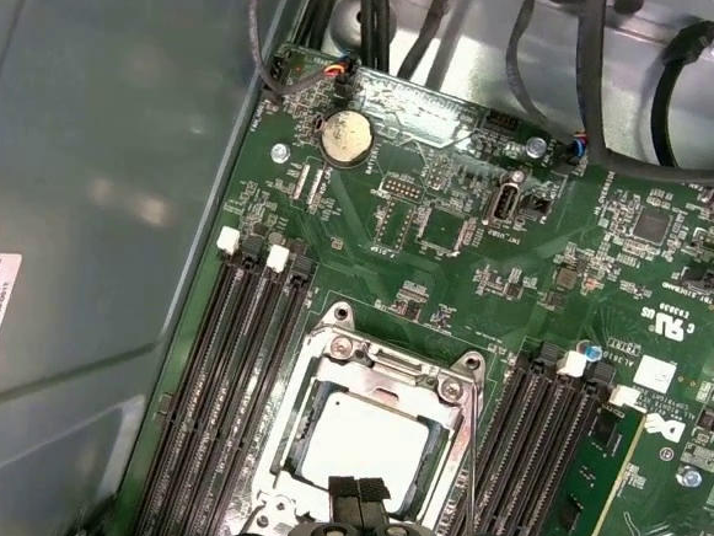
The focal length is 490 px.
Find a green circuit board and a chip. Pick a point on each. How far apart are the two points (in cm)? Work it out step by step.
Green circuit board: pixel (600, 258), depth ~ 18.8 cm
Chip: pixel (653, 225), depth ~ 18.5 cm
Offset in the image plane ~ 2.3 cm
Depth offset = 18.8 - 18.5 = 0.3 cm
Straight-line distance = sqrt(offset in the image plane**2 + depth offset**2) = sqrt(2.3**2 + 0.3**2) = 2.3 cm
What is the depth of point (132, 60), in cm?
11.5
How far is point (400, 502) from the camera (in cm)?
19.0
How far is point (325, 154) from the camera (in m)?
0.19
